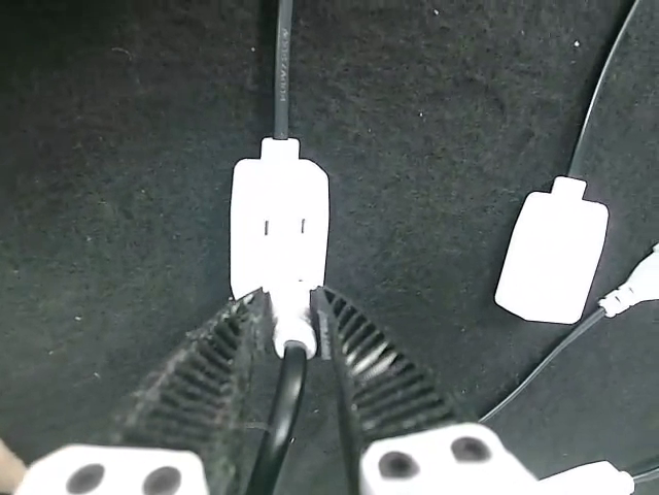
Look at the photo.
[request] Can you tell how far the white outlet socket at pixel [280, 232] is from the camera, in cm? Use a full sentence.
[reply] Looking through the camera, the white outlet socket at pixel [280, 232] is about 15.0 centimetres away.
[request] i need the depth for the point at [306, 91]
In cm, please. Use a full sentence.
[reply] From where the picture was taken, the point at [306, 91] is about 15.3 centimetres away.
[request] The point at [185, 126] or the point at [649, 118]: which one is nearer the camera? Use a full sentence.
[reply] Comparing how far the point at [185, 126] and the point at [649, 118] are from the camera, the nearer is the point at [185, 126].
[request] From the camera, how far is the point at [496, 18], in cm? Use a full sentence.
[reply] In camera coordinates, the point at [496, 18] has a depth of 16.1 centimetres.
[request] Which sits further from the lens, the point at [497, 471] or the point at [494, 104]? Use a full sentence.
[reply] Checking the point at [494, 104] against the point at [497, 471], the farther from the camera turns out to be the point at [494, 104].
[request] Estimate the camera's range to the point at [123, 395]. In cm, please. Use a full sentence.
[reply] The range from the camera to the point at [123, 395] is 17.2 centimetres.
